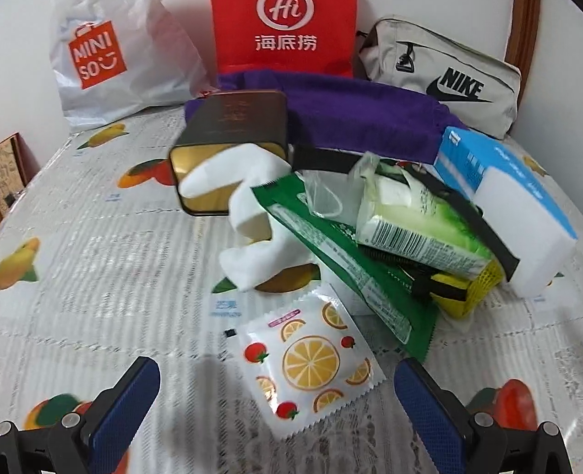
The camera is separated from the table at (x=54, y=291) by 15.1 centimeters.
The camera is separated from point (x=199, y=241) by 19.0 centimeters.
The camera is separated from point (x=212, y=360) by 13.1 centimeters.
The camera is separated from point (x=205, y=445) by 9.9 centimeters.
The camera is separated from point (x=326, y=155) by 18.0 centimeters.
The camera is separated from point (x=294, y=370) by 12.9 centimeters.
